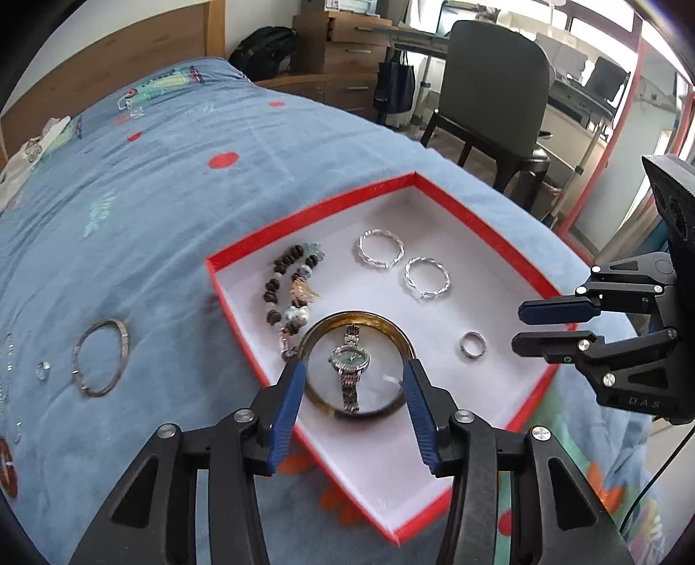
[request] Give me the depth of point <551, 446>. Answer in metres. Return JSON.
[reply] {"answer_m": 0.055}
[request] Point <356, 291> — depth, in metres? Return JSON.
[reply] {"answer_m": 0.201}
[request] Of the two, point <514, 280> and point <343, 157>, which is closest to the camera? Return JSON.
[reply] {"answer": "point <514, 280>"}
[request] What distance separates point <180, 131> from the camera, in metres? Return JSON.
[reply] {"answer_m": 0.370}
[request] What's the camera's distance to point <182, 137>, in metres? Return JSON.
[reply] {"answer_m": 0.353}
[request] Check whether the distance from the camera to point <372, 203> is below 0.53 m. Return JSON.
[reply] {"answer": true}
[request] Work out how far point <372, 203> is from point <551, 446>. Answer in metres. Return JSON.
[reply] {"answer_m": 0.224}
